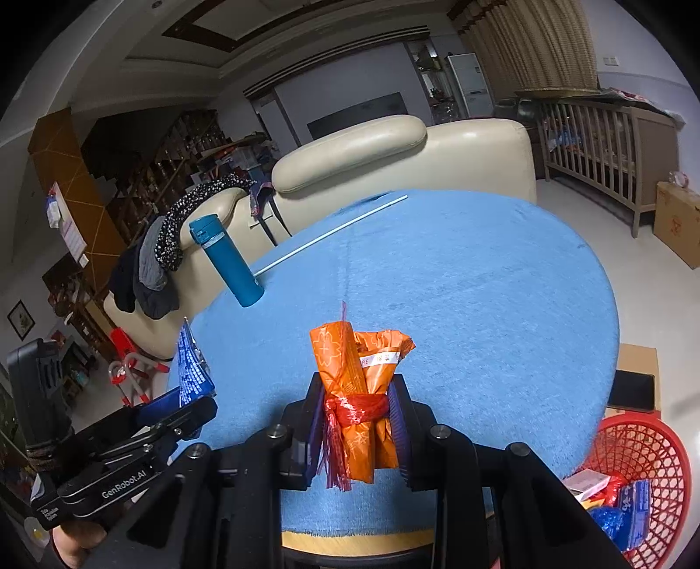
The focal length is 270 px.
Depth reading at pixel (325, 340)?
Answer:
0.113 metres
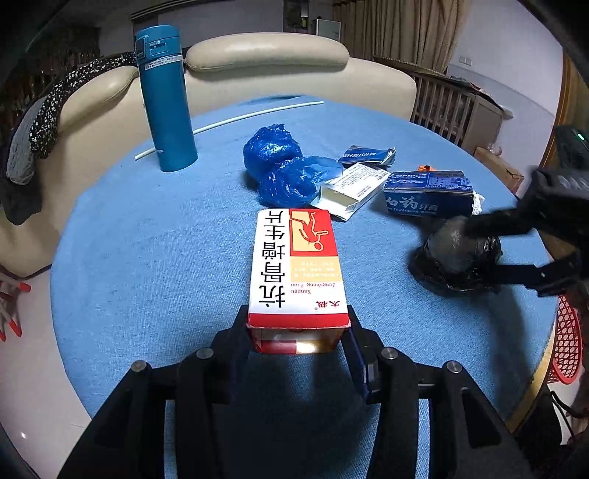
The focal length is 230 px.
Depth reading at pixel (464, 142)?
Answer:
1.339 metres
